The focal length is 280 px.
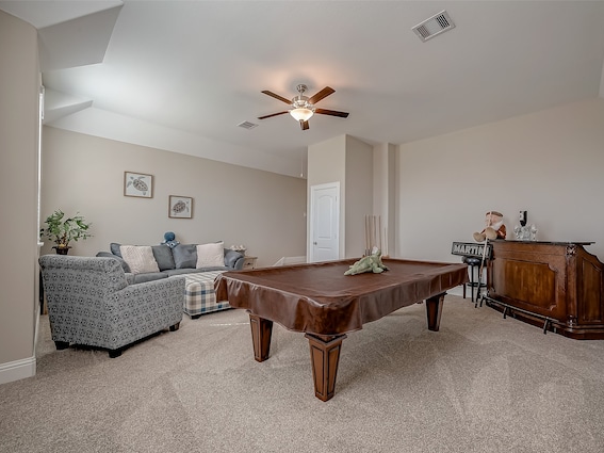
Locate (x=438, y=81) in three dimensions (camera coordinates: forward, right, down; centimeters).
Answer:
(331, 161, -171)

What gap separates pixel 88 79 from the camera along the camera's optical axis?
3.50 meters

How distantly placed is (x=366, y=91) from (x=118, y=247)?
4.29 meters

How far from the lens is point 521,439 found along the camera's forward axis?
1.40 metres

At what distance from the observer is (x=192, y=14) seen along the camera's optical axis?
2403mm

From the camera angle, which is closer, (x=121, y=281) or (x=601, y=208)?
(x=121, y=281)

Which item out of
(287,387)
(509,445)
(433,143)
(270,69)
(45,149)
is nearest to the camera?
(509,445)

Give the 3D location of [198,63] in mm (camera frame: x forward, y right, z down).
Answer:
(3100, -1108, -1757)

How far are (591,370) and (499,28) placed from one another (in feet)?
9.49

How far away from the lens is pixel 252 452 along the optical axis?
1.34 metres

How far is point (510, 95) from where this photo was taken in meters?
3.61

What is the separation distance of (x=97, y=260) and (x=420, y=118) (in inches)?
178

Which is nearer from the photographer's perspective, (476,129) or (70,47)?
(70,47)

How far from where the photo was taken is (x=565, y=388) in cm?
186

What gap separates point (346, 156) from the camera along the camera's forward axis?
5.19m

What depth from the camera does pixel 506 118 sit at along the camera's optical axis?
4383 mm

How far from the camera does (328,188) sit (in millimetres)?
5499

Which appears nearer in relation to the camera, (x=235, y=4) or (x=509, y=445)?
(x=509, y=445)

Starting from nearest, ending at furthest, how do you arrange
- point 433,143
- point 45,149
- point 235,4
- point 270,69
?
point 235,4, point 270,69, point 45,149, point 433,143

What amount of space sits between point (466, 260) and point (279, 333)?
10.0ft

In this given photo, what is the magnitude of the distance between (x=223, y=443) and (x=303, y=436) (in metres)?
0.39

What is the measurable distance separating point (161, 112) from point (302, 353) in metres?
4.08

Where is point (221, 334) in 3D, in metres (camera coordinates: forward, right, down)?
(2.94, -0.82, 1.10)
